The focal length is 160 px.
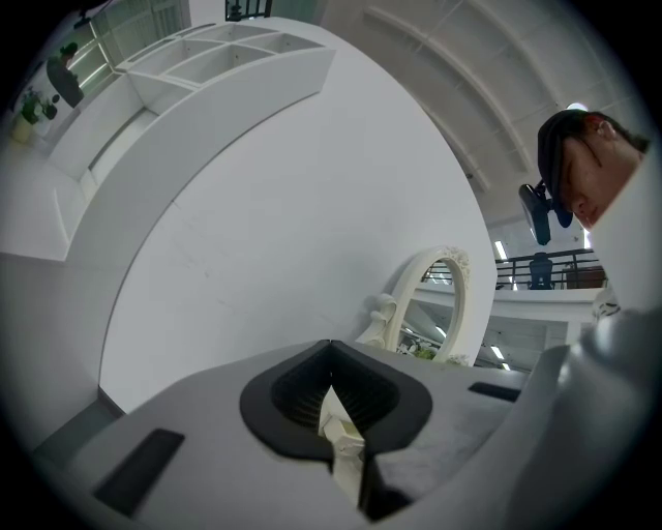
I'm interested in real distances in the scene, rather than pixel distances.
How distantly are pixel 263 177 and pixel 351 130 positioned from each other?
0.469 m

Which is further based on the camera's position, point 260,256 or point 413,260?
point 413,260

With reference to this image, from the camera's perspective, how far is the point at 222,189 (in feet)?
1.374

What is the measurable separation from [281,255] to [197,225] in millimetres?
289

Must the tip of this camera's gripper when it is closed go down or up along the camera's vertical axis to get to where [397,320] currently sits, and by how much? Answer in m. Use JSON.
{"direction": "down", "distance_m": 0.123}

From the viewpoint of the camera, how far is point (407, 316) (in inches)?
25.49

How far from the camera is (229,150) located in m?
0.428

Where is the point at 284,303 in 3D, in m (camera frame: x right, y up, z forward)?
(-0.135, -0.116, 0.454)

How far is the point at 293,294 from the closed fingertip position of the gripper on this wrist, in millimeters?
375

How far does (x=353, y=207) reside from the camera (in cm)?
54.7

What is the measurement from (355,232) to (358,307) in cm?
26.5

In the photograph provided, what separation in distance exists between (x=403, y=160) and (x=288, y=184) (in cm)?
60.2

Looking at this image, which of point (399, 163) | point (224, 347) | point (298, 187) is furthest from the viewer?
point (399, 163)

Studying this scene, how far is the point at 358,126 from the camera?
1.959 feet

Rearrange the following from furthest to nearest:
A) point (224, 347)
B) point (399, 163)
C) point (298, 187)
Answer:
point (399, 163) → point (298, 187) → point (224, 347)

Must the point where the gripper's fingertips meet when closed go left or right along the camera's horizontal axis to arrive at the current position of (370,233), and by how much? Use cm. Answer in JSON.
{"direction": "right", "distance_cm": 14.3}

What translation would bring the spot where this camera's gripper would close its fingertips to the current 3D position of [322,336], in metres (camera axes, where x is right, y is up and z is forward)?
(-0.032, -0.178, 0.369)

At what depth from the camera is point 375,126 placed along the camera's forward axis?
632 millimetres

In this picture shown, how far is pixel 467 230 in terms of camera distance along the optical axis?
0.788 m

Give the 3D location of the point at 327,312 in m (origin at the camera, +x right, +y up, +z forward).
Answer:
(-0.008, -0.151, 0.490)

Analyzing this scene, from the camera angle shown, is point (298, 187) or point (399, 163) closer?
point (298, 187)

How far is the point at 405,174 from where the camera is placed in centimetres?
65.3

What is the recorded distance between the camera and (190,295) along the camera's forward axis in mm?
371

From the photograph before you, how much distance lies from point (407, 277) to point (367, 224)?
0.240 meters

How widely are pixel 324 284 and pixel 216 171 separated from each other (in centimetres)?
53.2

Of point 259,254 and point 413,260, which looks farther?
point 413,260

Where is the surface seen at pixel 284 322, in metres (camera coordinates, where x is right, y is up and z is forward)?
(-0.136, -0.174, 0.449)
